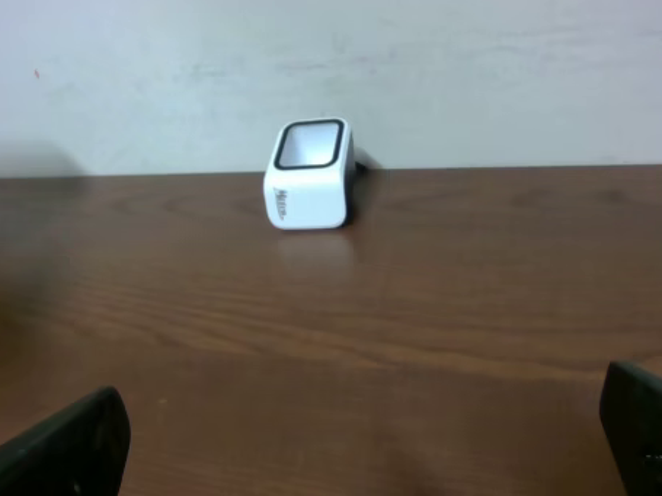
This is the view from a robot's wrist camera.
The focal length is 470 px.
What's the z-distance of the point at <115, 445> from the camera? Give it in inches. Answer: It's about 4 inches away.
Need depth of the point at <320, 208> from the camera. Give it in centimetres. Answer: Looks like 48 centimetres.
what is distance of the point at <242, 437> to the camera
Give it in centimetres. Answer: It's about 30 centimetres away.
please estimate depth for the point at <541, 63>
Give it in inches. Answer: Looks like 19 inches.
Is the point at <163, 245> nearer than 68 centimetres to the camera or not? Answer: Yes.
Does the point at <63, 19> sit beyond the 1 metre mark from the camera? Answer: No.
